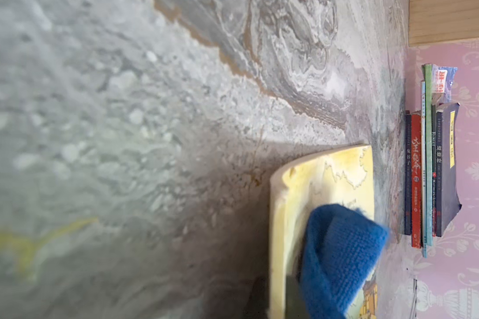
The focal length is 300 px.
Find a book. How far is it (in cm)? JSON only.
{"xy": [446, 208], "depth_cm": 48.5}
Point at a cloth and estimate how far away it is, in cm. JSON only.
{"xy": [344, 239], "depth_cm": 11.5}
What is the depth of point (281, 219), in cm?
8.9
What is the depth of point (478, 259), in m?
0.624
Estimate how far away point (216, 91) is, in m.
0.088
